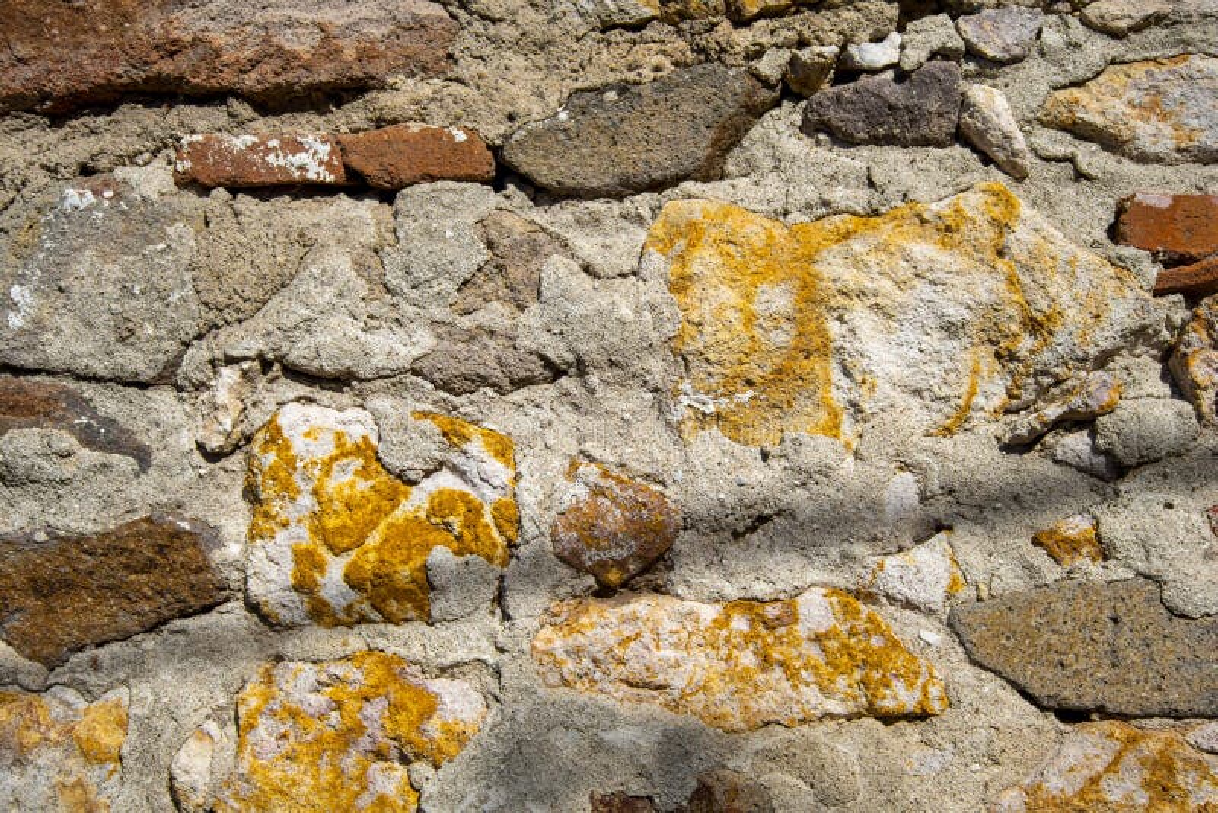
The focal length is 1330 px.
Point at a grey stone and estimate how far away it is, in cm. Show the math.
Location: (640, 134)
Edge pixels: (509, 165), (777, 98)
Size in the image = sqrt((777 - 509)**2 + (165 - 98)**2) = 276 px
Real size ~ 21.0 cm
Depth = focal length * real size / size in the image = 1330 * 21.0 / 276 = 101.2 cm
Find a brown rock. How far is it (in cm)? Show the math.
Location: (259, 160)
Edge pixels: (175, 160), (341, 162)
Size in the image = sqrt((341 - 175)**2 + (162 - 160)**2) = 166 px
Real size ~ 12.6 cm
Depth = focal length * real size / size in the image = 1330 * 12.6 / 166 = 101.0 cm
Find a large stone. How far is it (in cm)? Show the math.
Location: (885, 317)
Edge pixels: (684, 322), (1159, 308)
Size in the image = sqrt((1159 - 684)**2 + (322 - 308)**2) = 475 px
Real size ~ 35.0 cm
Depth = focal length * real size / size in the image = 1330 * 35.0 / 475 = 98.0 cm
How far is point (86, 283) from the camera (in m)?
0.98
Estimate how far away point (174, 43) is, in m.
0.99
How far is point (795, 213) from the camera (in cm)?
100.5
